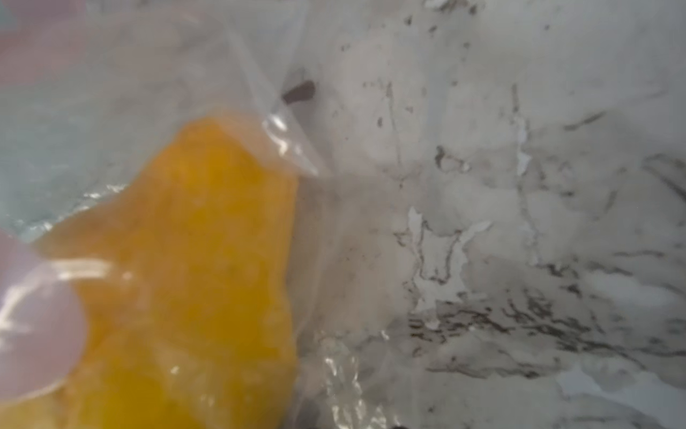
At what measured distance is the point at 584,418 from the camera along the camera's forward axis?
86mm

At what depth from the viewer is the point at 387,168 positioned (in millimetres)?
100

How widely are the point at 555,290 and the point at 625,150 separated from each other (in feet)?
0.109

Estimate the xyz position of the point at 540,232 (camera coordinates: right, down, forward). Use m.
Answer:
(0.049, 0.004, 0.088)

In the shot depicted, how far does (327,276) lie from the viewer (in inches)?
4.27

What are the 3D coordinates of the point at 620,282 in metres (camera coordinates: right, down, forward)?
(0.065, 0.015, 0.083)

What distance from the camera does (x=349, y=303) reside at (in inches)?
4.20

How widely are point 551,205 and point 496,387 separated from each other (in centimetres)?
4.7

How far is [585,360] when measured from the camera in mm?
86

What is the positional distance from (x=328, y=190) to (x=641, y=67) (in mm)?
77

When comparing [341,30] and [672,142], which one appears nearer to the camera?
[672,142]

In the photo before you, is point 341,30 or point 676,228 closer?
point 676,228

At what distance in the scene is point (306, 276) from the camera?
0.111m

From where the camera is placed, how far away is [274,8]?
109 mm

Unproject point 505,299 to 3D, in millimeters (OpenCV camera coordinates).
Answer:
(42, 21, 91)

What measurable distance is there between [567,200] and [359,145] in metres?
0.053

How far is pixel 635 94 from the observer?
0.080m

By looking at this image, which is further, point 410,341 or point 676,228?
point 410,341

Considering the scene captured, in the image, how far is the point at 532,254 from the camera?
0.089m

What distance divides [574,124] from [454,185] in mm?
29

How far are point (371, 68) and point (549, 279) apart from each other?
6.8 cm
